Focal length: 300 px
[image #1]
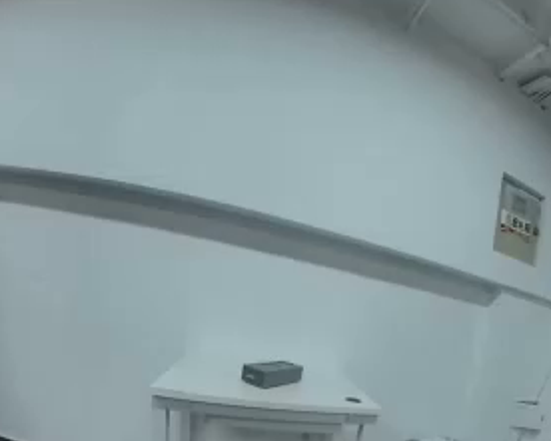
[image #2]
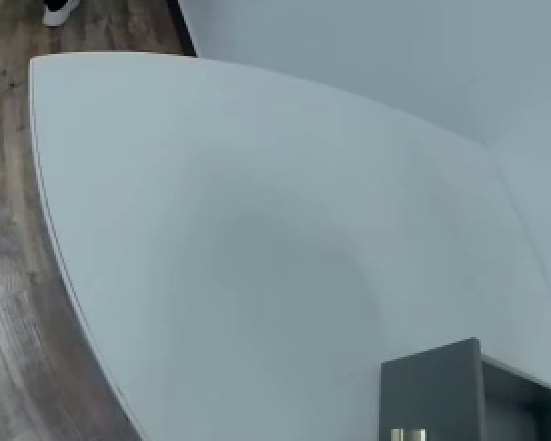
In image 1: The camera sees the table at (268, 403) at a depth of 92 centimeters.
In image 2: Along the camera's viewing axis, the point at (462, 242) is 25 centimeters out.
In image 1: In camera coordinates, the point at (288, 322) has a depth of 162 centimeters.
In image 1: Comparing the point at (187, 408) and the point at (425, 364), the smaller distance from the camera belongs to the point at (187, 408).
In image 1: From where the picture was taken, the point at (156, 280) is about 165 centimeters away.
